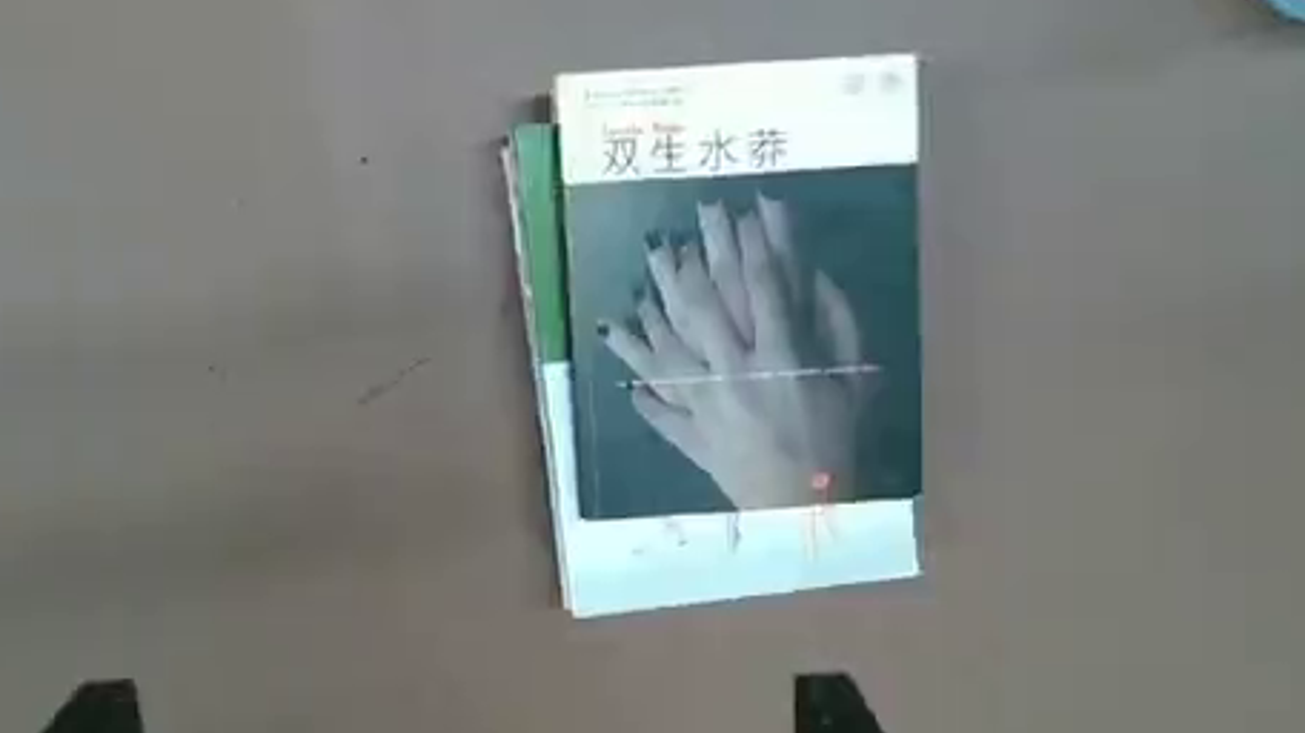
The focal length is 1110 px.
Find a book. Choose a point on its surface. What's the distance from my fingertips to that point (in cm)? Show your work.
Where the fingertips would meet: pixel (478, 682), depth ≈ 15.6 cm
Book: pixel (736, 196), depth ≈ 51.2 cm
Ahead = object depth - fingertip depth = 51.2 - 15.6 = 35.6 cm
Right of the fingertips ≈ 10.0 cm
Down from the fingertips ≈ -10.0 cm
Total distance = sqrt(ahead^2 + right^2 + down^2) = sqrt(35.6^2 + 10.0^2 + (-10.0)^2) = 38.3 cm
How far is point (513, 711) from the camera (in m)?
0.59
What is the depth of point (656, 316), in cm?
52.0
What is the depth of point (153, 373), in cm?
56.2
